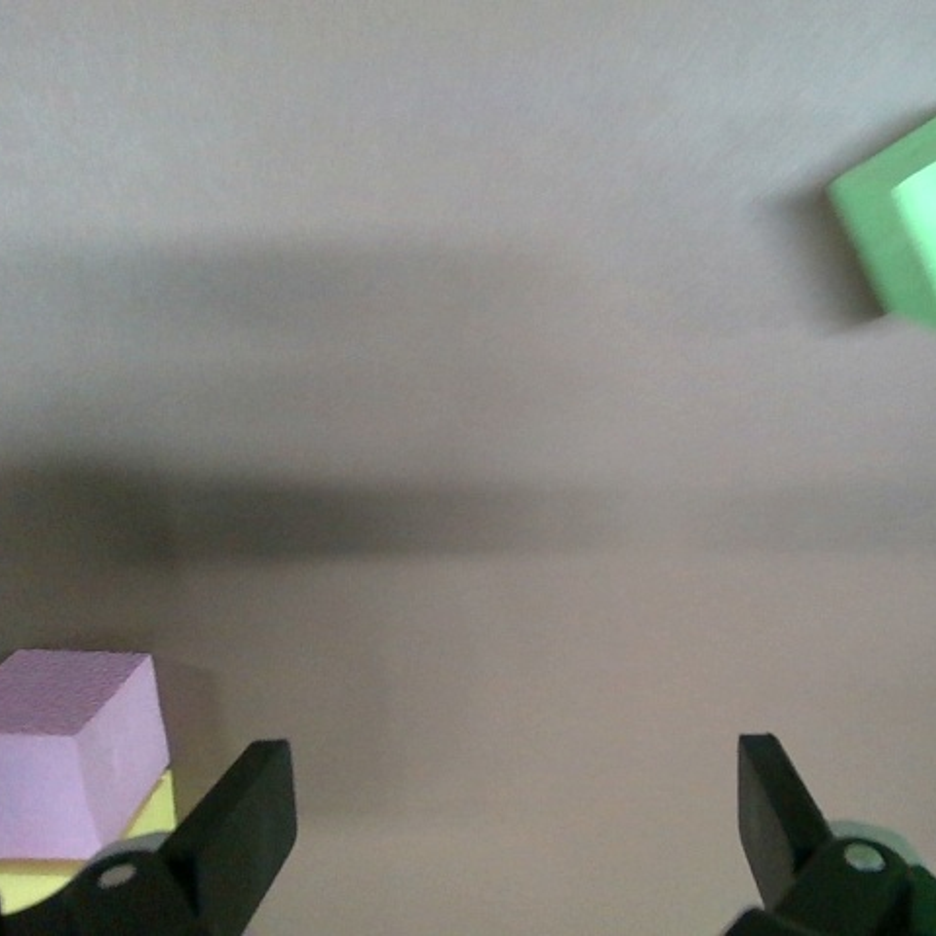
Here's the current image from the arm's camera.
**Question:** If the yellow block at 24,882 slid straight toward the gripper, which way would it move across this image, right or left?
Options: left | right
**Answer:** right

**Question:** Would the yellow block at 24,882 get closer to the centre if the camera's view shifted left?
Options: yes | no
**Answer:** yes

